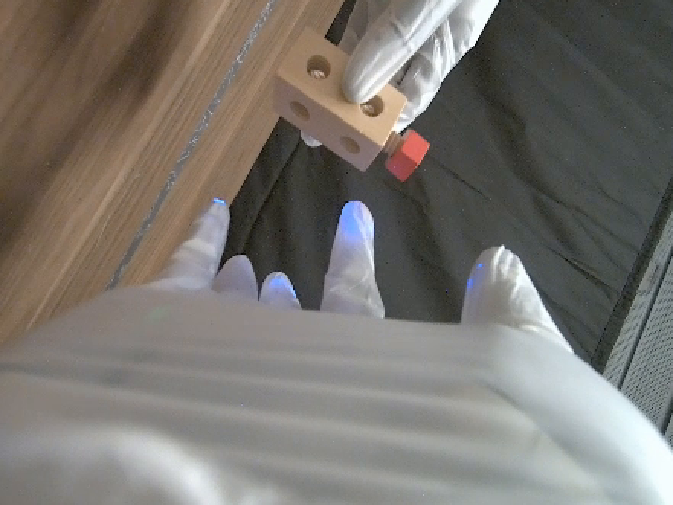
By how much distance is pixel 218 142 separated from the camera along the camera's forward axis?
1.457ft

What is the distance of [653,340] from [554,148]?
1.107m

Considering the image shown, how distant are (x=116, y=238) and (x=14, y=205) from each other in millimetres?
125

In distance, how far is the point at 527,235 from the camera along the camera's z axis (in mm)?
723

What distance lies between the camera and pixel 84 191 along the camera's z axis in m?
0.254

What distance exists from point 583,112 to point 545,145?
4.73 inches

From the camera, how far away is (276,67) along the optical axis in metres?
0.512

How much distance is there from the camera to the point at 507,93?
74.1cm

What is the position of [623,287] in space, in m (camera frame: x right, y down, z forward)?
(0.614, 0.070, 0.754)

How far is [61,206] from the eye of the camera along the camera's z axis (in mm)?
239

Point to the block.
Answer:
(341,102)

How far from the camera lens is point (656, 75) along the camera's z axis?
2.647ft

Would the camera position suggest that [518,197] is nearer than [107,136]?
No

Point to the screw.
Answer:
[405,154]

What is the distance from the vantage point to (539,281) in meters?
0.719

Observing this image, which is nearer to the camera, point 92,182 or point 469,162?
point 92,182

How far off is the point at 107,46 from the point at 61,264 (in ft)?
0.535

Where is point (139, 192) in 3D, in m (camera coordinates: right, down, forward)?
(-0.194, -0.054, 0.326)

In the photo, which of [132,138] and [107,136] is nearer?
[107,136]
